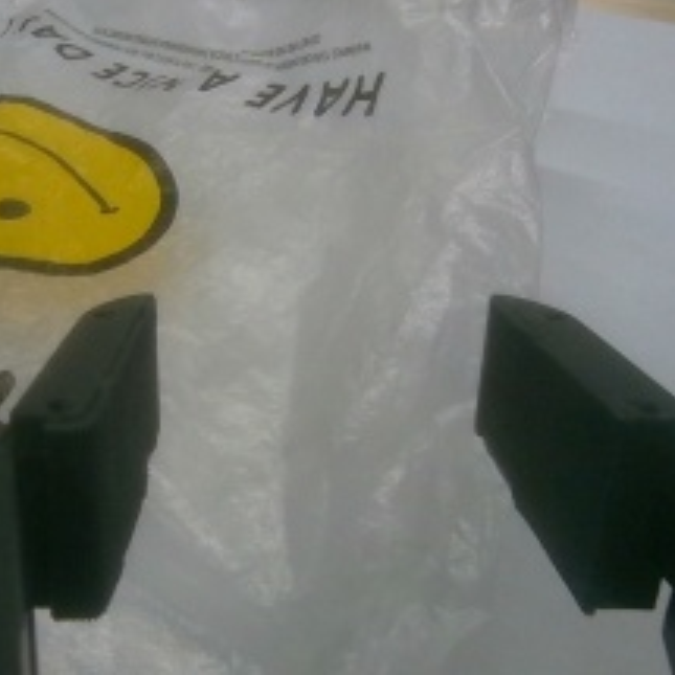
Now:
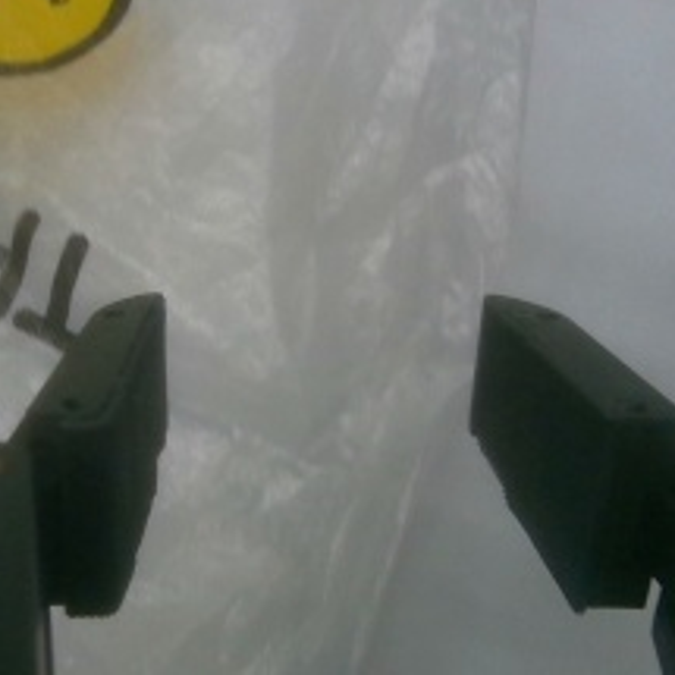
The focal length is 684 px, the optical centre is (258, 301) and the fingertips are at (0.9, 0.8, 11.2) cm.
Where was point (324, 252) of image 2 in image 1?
[339, 479]
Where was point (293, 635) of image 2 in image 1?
out of view
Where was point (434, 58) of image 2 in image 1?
[449, 306]
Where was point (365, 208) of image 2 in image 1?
[380, 440]
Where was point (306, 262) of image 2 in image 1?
[320, 486]
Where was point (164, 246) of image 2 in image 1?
[183, 455]
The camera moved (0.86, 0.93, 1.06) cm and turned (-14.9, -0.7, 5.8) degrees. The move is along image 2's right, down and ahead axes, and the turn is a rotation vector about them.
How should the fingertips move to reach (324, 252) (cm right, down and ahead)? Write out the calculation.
In image 1: (339, 479)
Lens distortion: small
With the camera's turn undone = (339, 479) rotated by (14.9, 0.7, -5.8) degrees = (353, 289)
Shift in y = 289 − 252 = 37 px
Pixels from centre = 289 − 301 = -12 px
Depth = (focal length × move down − pixels from centre × move ahead) ÷ shift = (684 × 0.93 − (-12) × 1.06) ÷ 37 = (636.12 − (-12.72)) ÷ 37 = 648.84 ÷ 37 = 17.5 cm
Right of the camera = (x − centre x) × depth ÷ focal length = (324 − 258) × 17.5 ÷ 684 = 1.7 cm
Down from the camera = (y − centre y) × depth ÷ focal length = (252 − 301) × 17.5 ÷ 684 = -1.3 cm
Offset = (right, down, depth) − fingertips = (1.7, -1.3, 17.5) − (0.9, 0.8, 11.2) = (0.8, -2.1, 6.3) cm
Between the fingers? no
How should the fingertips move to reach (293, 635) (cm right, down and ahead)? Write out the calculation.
In image 1: out of view, so can't triangulate
Estimated depth ≈ 14.0 cm
Right of the camera = (x − centre x) × depth ÷ focal length = (293 − 258) × 14.0 ÷ 684 = 0.7 cm
Down from the camera = (y − centre y) × depth ÷ focal length = (635 − 301) × 14.0 ÷ 684 = 6.8 cm
Offset = (right, down, depth) − fingertips = (0.7, 6.8, 14.0) − (0.9, 0.8, 11.2) = (-0.2, 6.0, 2.8) cm
Between the fingers? no
